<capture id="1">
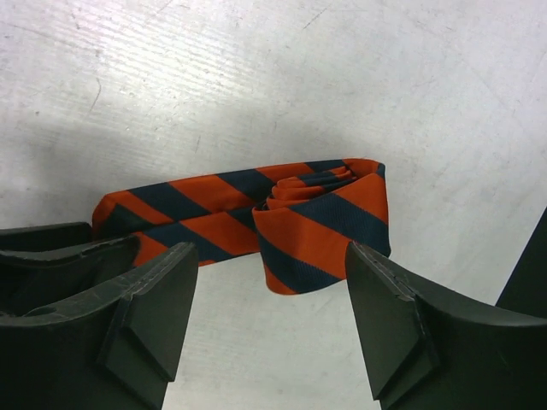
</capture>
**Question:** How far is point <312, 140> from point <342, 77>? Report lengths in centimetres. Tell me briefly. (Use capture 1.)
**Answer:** Around 4.6 centimetres.

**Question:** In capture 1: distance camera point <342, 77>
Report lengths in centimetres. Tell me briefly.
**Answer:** About 22.6 centimetres from the camera.

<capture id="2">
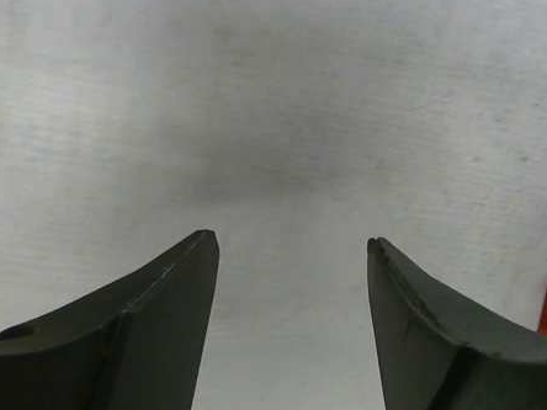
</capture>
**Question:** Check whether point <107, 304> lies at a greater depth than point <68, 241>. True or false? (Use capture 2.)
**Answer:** false

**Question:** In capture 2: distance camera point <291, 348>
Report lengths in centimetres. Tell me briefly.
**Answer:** Close to 23.6 centimetres.

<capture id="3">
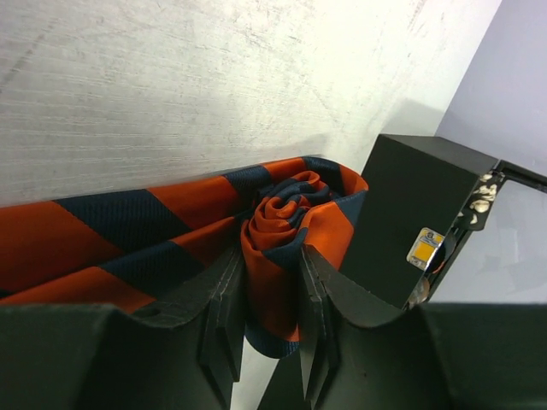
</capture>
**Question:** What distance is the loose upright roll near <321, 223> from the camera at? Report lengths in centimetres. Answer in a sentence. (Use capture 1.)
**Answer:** I'd estimate 18.6 centimetres.

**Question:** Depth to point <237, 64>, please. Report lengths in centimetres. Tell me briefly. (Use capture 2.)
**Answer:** Estimated at 17.7 centimetres.

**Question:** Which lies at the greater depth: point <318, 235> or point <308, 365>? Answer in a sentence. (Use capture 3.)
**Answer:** Point <318, 235> is the farther one.

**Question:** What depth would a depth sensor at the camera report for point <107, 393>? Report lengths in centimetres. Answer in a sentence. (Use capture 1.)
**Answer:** It's about 7.3 centimetres away.

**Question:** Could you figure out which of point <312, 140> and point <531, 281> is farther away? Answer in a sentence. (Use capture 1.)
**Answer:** Point <531, 281> is further.

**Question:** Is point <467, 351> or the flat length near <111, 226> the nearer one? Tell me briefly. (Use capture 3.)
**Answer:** Closer: point <467, 351>

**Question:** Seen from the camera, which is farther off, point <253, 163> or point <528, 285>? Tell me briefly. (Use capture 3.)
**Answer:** Farther: point <528, 285>

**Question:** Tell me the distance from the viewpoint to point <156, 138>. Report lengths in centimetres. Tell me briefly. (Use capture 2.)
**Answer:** About 18.4 centimetres from the camera.

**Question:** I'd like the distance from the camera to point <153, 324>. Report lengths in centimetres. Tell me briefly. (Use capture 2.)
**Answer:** Close to 9.3 centimetres.

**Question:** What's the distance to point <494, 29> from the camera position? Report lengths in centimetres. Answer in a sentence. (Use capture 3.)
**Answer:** Its depth is about 40.5 centimetres.

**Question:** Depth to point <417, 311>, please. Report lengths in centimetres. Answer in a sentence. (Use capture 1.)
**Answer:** I'd say 7.8 centimetres.

